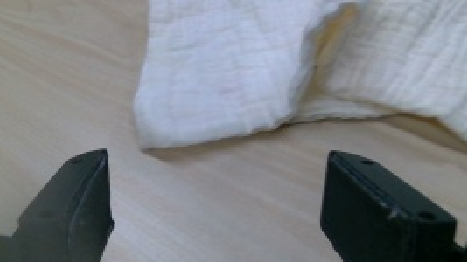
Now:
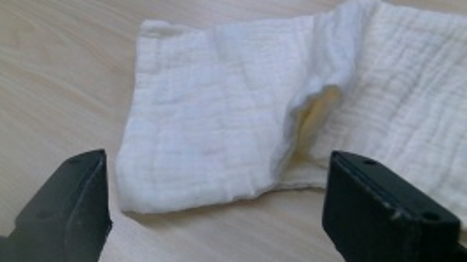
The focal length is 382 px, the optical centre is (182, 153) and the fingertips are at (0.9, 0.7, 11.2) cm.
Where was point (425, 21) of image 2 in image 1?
out of view
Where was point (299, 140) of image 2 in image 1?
[316, 68]
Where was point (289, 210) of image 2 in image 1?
[308, 140]
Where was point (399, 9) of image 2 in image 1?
out of view
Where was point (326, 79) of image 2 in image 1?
[342, 0]
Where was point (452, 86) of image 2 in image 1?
out of view
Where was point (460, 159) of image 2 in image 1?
out of view
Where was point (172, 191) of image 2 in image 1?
[191, 125]
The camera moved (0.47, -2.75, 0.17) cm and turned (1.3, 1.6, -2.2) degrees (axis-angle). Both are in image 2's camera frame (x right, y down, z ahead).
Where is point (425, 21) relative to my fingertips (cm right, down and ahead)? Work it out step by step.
In image 1: out of view, so can't triangulate
Estimated depth ≈ 23.0 cm
Right of the camera ≈ 14.8 cm
Down from the camera ≈ -8.0 cm
From the fingertips = (right, down, depth) − fingertips = (14.8, -8.0, 23.0) − (0.9, 0.7, 11.2) = (13.9, -8.7, 11.8) cm
Between the fingers? no
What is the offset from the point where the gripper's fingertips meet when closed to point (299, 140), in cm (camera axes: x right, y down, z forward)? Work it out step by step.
In image 1: (316, 68)
Lens distortion: small
Without the rotation = (316, 68) rotated by (-1.3, -1.6, 2.2) degrees = (306, 83)
Disparity in y = 83 − 140 = -57 px
Pixels from centre = 83 − 153 = -70 px
Depth = (focal length × move down − pixels from centre × move ahead) / disparity = (382 × (-2.75) − (-70) × 0.17) / (-57) = (-1050.5 − (-11.9)) / (-57) = -1038.6 / (-57) = 18.2 cm
Right of the camera = (x − centre x) × depth / focal length = (299 − 182) × 18.2 / 382 = 5.6 cm
Down from the camera = (y − centre y) × depth / focal length = (140 − 153) × 18.2 / 382 = -0.6 cm
From the fingertips = (right, down, depth) − fingertips = (5.6, -0.6, 18.2) − (0.9, 0.7, 11.2) = (4.7, -1.3, 7.0) cm
Between the fingers? no
